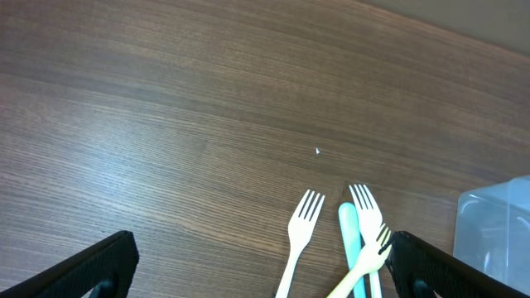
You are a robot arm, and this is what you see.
Query: The white fork at <304, 218> sideways from the fingers: how far?
Result: 4.3 centimeters right, more or less.
Query: The white fork at <304, 218>: still ahead of the fingertips after they advance 33 centimeters in the direction they face? Return a boolean.
Result: false
